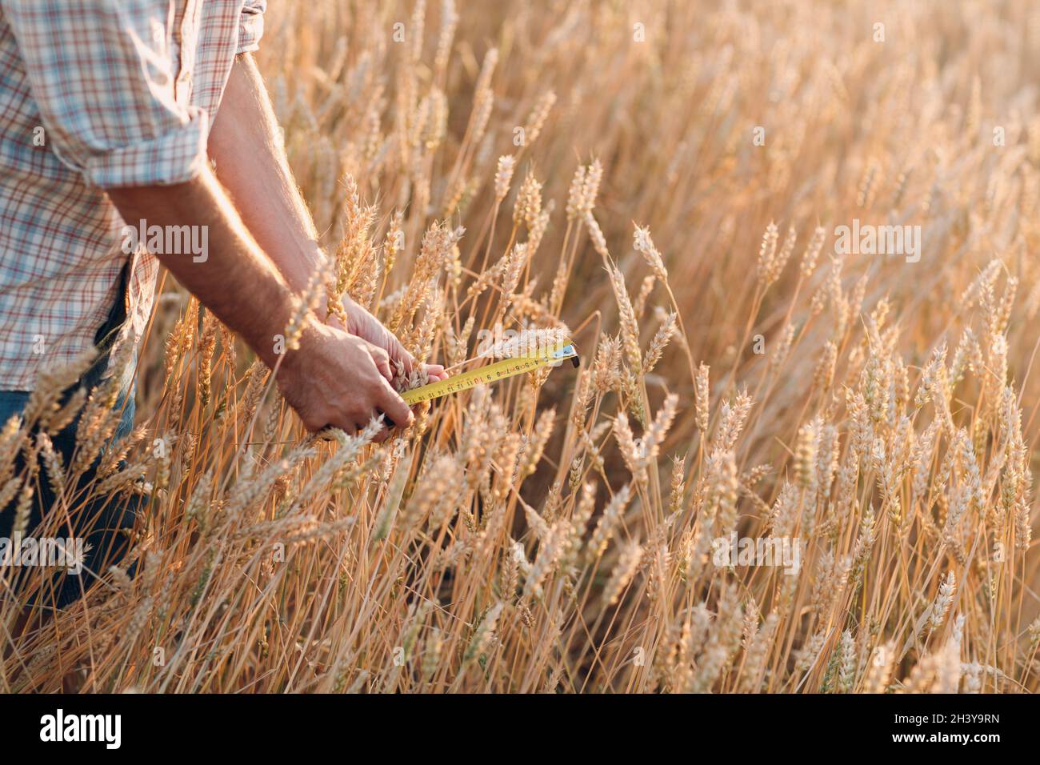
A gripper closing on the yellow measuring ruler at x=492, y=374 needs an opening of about 0.014 meters.
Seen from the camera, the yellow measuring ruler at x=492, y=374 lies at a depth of 1.126 meters.
